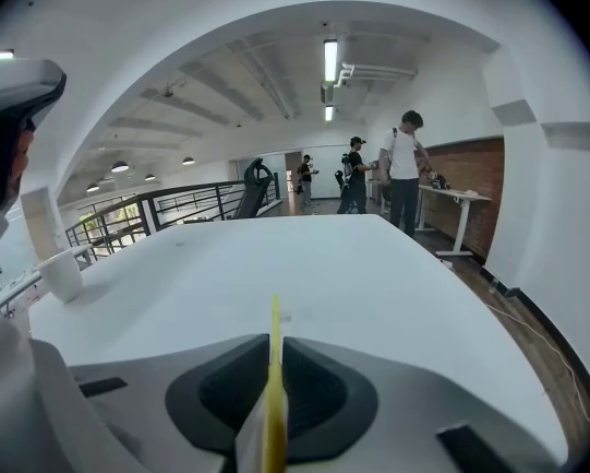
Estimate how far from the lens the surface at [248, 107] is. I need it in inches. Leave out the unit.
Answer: 158.2
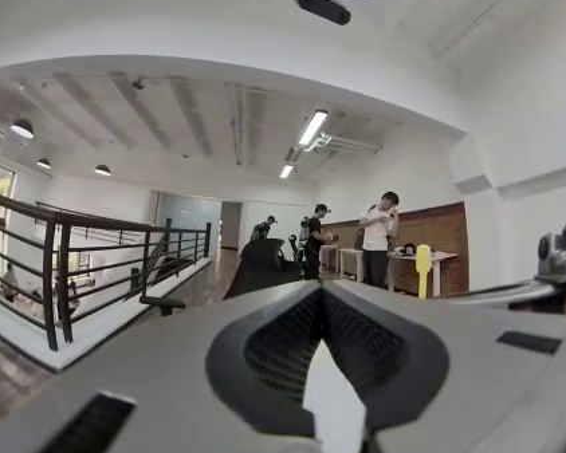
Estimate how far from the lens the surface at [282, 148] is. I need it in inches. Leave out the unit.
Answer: 179.2
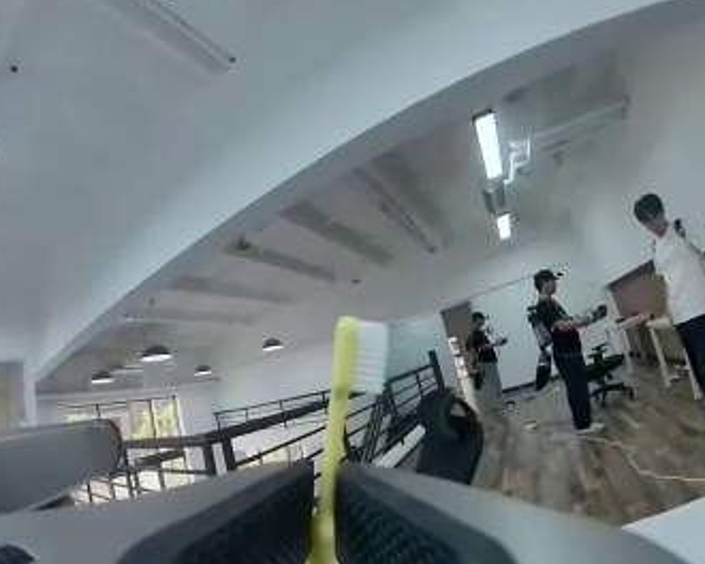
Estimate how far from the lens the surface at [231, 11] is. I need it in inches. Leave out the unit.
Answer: 59.4
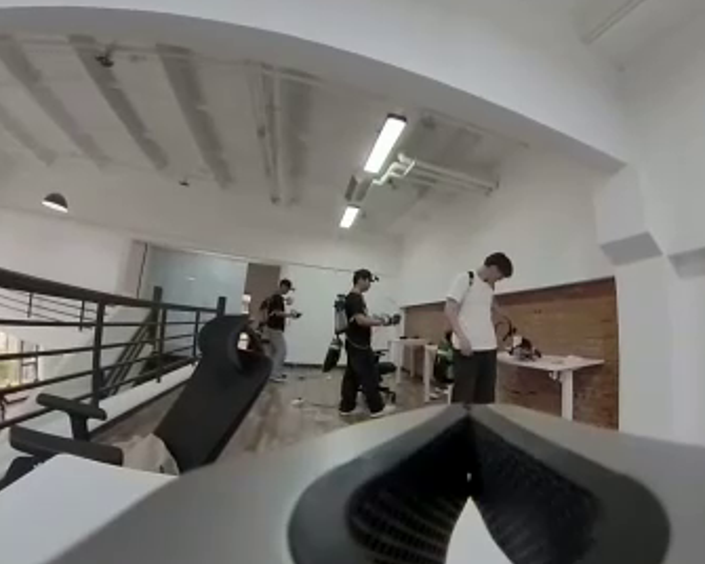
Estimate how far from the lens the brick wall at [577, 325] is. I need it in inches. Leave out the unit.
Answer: 79.0
